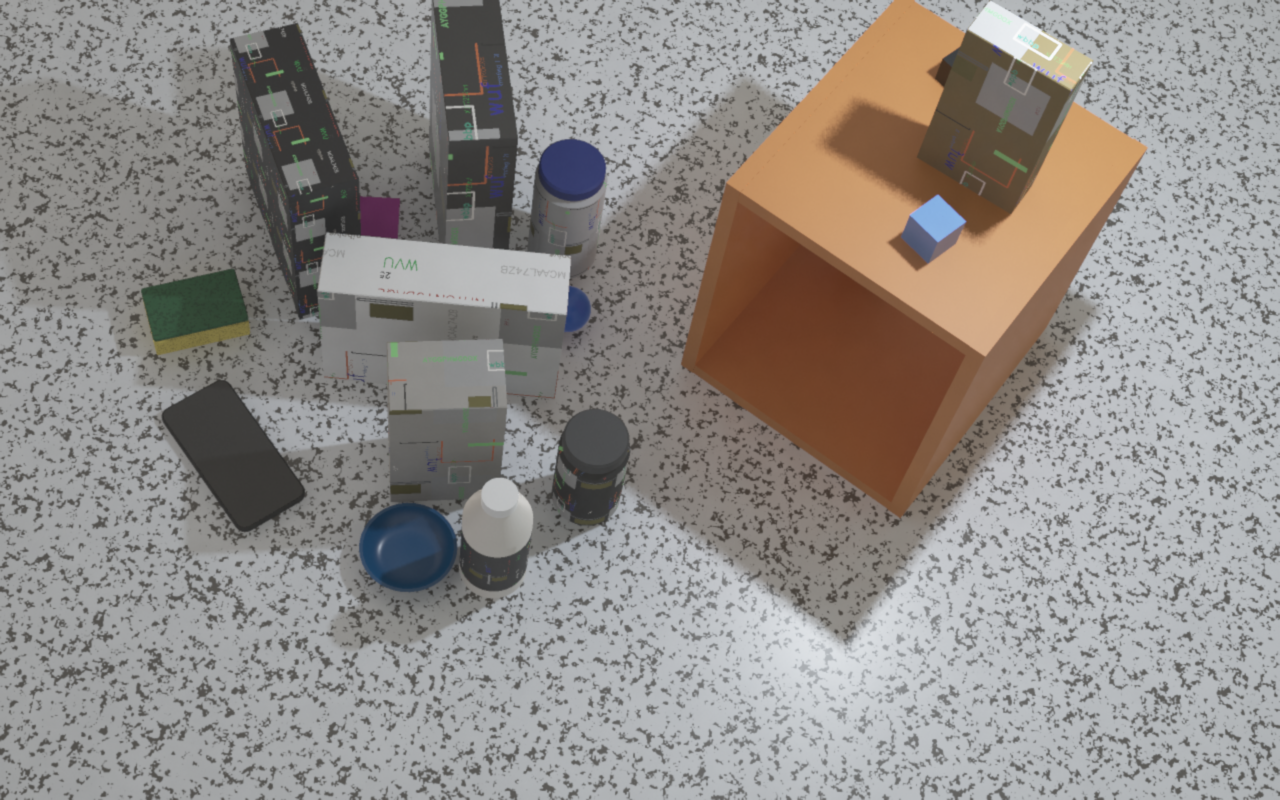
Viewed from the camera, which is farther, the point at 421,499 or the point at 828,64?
the point at 828,64

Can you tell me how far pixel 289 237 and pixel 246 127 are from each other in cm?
13.7

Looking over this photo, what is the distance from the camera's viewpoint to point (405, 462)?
5.424 ft

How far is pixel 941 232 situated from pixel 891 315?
336 millimetres

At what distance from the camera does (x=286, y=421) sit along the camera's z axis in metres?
1.747

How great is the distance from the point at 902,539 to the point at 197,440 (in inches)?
24.99

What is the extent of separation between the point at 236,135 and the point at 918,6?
0.672 m

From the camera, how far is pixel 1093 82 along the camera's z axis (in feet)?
6.672

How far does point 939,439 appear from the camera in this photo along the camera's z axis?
163.1cm

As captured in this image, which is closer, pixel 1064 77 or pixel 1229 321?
pixel 1064 77

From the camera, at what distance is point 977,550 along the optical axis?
5.768 feet

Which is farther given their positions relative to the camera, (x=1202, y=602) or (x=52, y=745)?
(x=1202, y=602)

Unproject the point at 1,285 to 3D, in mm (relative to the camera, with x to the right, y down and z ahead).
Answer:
(-584, -105, 1782)

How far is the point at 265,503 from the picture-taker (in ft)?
5.569

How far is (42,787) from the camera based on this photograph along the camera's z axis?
156.7 cm

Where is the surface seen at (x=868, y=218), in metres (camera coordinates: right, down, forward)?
(0.183, -0.145, 1.558)

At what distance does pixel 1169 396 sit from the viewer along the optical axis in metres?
1.858
